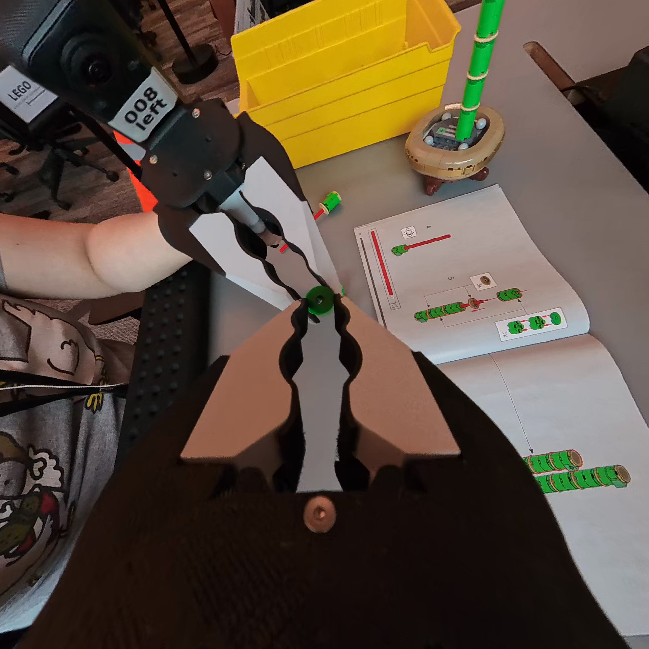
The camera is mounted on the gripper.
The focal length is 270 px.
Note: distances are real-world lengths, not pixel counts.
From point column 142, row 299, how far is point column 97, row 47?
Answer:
~48.5 cm
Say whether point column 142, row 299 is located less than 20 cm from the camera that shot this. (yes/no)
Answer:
no
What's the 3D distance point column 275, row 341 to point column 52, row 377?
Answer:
~35.6 cm
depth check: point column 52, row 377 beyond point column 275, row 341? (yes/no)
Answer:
yes
